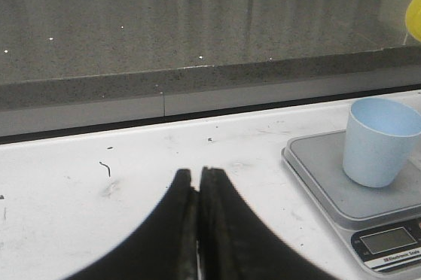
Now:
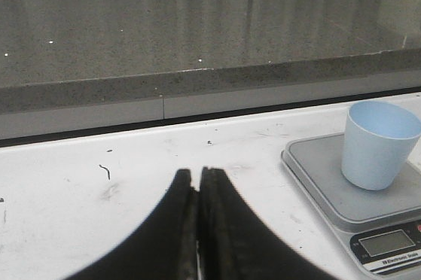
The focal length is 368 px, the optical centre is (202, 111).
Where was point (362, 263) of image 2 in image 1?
[363, 261]
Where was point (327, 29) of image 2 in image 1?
[329, 26]
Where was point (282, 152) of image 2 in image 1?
[283, 149]
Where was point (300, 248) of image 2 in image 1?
[301, 246]
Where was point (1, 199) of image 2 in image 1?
[1, 196]
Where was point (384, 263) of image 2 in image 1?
[385, 261]
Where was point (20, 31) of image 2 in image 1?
[20, 27]
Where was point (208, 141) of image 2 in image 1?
[209, 139]
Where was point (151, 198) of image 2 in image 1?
[152, 195]
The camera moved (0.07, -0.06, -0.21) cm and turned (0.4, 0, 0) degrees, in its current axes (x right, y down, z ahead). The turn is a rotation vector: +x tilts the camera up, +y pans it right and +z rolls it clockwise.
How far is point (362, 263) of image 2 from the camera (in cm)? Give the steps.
Match in image 1: (363, 261)
Lens distortion: small
Without the rotation = (363, 261) rotated by (-0.4, 0, 0) degrees = (363, 264)
Shift in x = 363 − 362 = 1 px, too small to triangulate
Depth by eye ≈ 35.9 cm
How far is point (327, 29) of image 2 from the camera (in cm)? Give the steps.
Match in image 1: (329, 26)
Lens distortion: small
Without the rotation = (329, 26) rotated by (-0.4, 0, 0) degrees = (329, 29)
Shift in x = 329 − 327 = 2 px, too small to triangulate
Depth by eye ≈ 71.0 cm
